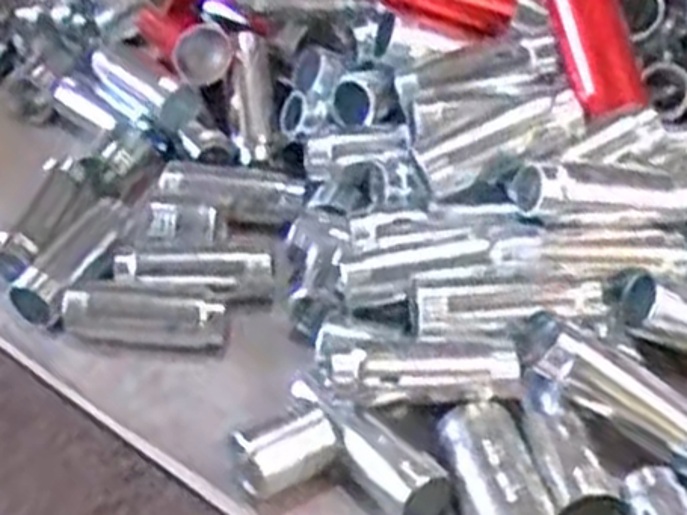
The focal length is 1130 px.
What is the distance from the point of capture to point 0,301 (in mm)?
488

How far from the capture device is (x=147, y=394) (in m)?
0.46

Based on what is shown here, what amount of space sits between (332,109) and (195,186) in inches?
2.96

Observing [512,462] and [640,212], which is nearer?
[512,462]

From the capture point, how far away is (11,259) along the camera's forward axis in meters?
0.49

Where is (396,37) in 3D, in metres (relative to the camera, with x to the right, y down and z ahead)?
(0.024, -0.100, 0.519)

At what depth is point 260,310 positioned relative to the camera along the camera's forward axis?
0.49m

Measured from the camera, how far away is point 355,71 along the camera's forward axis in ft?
1.73

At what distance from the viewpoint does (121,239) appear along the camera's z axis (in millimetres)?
516

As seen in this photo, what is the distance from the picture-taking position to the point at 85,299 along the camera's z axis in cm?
47.0

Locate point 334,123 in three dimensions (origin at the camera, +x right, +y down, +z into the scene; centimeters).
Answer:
(-0.4, -6.4, 54.2)

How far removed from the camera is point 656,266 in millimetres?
453

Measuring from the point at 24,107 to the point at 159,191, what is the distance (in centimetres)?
12.3

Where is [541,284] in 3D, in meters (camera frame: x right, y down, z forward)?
(0.076, 0.011, 0.445)

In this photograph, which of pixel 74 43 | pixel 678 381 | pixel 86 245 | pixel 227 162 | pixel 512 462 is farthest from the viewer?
pixel 74 43

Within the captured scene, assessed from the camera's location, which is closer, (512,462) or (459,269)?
(512,462)

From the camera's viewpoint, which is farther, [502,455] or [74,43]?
[74,43]

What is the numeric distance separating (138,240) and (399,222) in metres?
0.13

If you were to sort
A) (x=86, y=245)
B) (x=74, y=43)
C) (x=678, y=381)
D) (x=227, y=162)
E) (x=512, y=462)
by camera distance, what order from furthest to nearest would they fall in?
(x=74, y=43)
(x=227, y=162)
(x=86, y=245)
(x=678, y=381)
(x=512, y=462)

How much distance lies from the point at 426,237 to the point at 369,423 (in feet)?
0.28

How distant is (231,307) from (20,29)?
0.26m

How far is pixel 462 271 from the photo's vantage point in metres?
0.45

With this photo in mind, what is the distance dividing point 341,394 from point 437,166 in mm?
107
